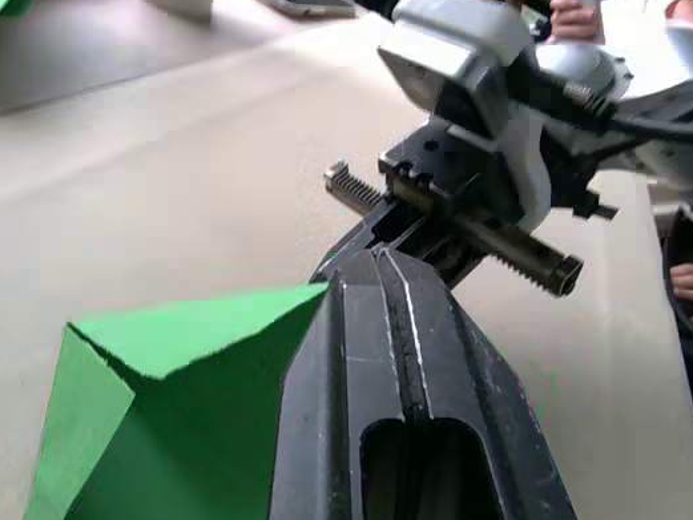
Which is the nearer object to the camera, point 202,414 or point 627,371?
point 202,414

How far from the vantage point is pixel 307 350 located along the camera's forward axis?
0.068m

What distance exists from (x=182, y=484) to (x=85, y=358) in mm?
43

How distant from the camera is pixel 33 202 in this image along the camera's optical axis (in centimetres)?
23.1

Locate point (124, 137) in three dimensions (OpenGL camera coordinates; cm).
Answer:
(-12.2, 6.7, -28.2)

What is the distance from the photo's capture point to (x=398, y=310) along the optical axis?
0.071 m

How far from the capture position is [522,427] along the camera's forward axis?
0.062 metres

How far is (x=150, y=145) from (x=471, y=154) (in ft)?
0.600

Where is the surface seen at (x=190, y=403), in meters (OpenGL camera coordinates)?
(-0.038, -0.035, -0.128)

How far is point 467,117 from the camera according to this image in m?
0.171

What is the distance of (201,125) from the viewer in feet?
1.030

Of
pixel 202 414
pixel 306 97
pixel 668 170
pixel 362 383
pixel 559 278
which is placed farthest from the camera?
pixel 306 97

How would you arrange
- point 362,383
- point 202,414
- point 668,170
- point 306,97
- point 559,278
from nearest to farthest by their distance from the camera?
point 362,383
point 202,414
point 559,278
point 668,170
point 306,97

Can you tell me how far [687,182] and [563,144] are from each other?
4.08 inches

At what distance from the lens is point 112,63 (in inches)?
12.89

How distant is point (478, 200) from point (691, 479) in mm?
170

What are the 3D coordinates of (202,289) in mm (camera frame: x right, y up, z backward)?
(-62, -12, -226)

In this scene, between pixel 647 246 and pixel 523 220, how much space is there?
0.974ft

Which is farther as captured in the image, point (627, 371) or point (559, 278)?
point (627, 371)

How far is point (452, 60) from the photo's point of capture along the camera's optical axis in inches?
6.00

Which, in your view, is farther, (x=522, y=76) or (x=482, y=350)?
(x=522, y=76)

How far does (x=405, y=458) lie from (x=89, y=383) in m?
0.107

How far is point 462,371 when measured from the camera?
6.4 cm
